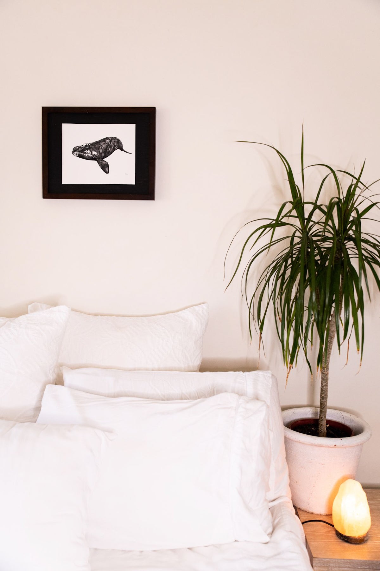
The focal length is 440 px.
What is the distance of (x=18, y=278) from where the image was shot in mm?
1729

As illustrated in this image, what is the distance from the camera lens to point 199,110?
64.5 inches

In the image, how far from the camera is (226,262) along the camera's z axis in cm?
167

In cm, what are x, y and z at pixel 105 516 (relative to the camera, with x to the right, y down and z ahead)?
(-21, 59, 112)

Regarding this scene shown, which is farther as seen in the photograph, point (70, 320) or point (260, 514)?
point (70, 320)

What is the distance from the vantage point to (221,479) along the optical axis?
1128 millimetres

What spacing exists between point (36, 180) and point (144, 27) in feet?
2.31

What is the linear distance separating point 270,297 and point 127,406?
0.61m

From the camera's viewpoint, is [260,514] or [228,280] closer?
[260,514]

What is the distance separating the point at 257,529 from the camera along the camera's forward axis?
1.12 m

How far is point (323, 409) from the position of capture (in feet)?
4.81

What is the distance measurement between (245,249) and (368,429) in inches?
29.8

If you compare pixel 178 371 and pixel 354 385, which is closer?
pixel 178 371

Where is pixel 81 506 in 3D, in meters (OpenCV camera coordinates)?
(-0.25, 0.52, 1.03)

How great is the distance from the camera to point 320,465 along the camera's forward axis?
141 cm

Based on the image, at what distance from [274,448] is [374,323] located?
660 millimetres

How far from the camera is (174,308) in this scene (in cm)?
170

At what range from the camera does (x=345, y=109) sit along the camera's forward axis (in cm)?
162

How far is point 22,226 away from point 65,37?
73cm

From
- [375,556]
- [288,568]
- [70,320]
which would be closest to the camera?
[288,568]

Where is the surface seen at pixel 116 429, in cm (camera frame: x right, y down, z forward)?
(-20, 39, 118)

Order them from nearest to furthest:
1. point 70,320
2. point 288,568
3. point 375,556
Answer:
point 288,568 → point 375,556 → point 70,320

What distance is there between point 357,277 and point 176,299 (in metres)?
0.68
